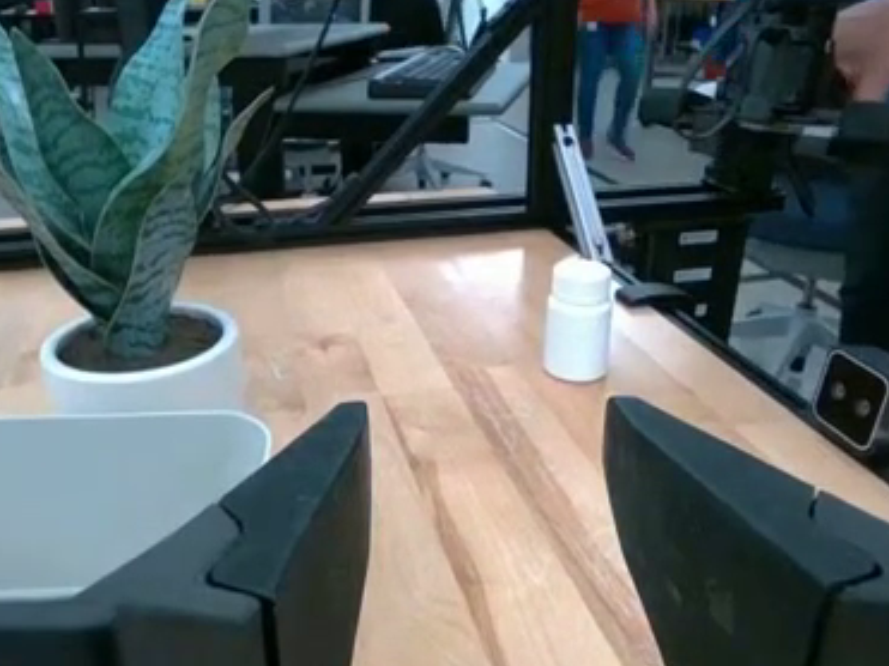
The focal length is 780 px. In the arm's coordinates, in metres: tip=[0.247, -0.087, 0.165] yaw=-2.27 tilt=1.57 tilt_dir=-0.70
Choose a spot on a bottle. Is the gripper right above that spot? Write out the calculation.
Bottle: at (578, 324)
Spot straight below the gripper: below the image
Offset right in the image ≈ 0.091 m
Offset up in the image ≈ 0.347 m
Image right, in the arm's axes = (cos(yaw), sin(yaw)) = (cos(-2.27), sin(-2.27)) = (-0.644, -0.765)
Image up, in the arm's axes = (-sin(yaw), cos(yaw)) = (0.765, -0.644)
Move = offset right × image right + offset up × image up = 0.091 × (-0.644, -0.765) + 0.347 × (0.765, -0.644) = (0.207, -0.293) m
Target = tip + move = (0.247, -0.087) + (0.207, -0.293) = (0.454, -0.380) m
Length of the move = √(0.207² + (-0.293)²) = 0.359 m
Lined up (within 0.02 m)? 0.359 ≥ 0.02, so no
